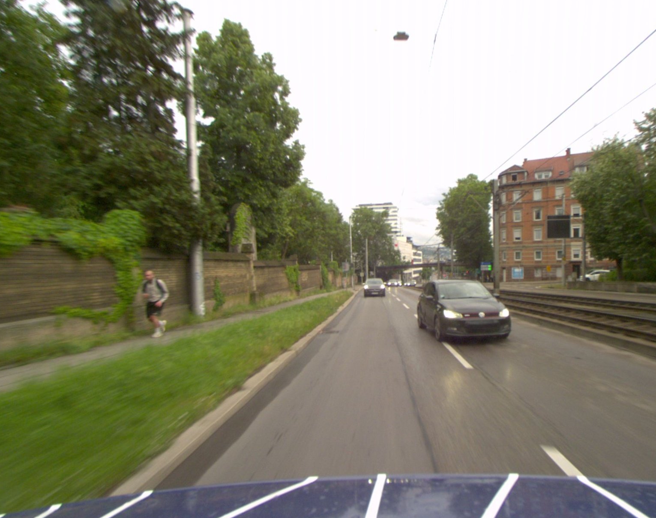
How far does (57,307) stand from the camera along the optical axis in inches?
359

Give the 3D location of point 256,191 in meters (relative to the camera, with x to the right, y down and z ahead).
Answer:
(-3.46, -3.44, 21.22)

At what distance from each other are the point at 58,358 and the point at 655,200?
39.3 meters

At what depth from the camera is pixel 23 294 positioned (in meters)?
8.39

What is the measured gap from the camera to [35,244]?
337 inches

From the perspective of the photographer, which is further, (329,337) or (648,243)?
(648,243)

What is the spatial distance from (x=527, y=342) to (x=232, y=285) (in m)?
12.8

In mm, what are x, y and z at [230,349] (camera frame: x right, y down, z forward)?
(-1693, 1664, 7318)

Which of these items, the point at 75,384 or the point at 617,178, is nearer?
the point at 75,384

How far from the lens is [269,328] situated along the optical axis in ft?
35.3

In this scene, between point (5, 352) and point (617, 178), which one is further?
point (617, 178)

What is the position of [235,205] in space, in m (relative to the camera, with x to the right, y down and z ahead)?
(-5.27, -3.10, 24.50)

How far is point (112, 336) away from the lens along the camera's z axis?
10360mm

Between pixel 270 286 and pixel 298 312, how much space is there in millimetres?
8780

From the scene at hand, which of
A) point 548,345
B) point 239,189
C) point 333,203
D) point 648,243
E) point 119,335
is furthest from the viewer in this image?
point 333,203

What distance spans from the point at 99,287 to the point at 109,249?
94 cm

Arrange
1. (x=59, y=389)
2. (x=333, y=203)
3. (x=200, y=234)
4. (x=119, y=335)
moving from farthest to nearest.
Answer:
(x=333, y=203) > (x=200, y=234) > (x=119, y=335) > (x=59, y=389)

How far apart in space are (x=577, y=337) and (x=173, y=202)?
1109 centimetres

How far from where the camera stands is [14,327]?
26.8 ft

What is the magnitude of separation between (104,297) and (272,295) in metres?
12.5

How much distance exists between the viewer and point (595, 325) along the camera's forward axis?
9215 mm

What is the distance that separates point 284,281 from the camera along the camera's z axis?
25403mm

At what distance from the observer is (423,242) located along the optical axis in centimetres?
5858
